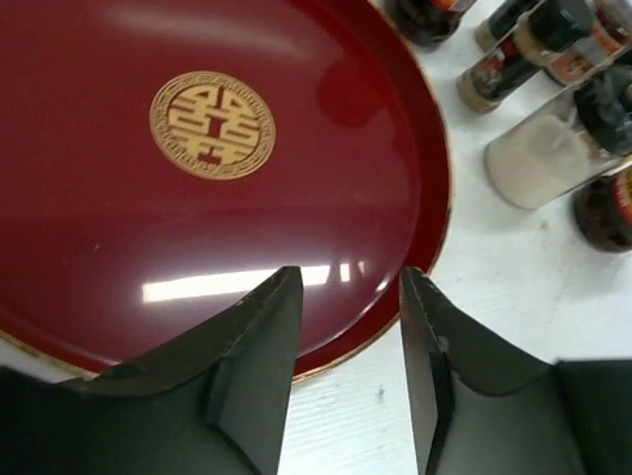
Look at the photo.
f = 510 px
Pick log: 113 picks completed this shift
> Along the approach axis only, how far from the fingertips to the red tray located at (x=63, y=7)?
Roughly 18.3 centimetres
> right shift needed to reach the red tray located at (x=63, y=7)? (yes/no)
No
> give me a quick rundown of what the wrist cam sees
A glossy dark red tray with a gold rim and a round gold emblem lies on a white surface. Several small jars and bottles with dark caps stand at the upper right. Two dark gripper fingers come in from the bottom edge.
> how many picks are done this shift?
113 picks
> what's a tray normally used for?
A tray is normally used for carrying or serving food and drinks.
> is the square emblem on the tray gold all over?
The emblem is round, not square; it's gold with red gaps.
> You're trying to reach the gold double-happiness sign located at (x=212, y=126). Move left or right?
Left
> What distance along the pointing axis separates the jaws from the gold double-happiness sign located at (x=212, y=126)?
Roughly 14.5 centimetres
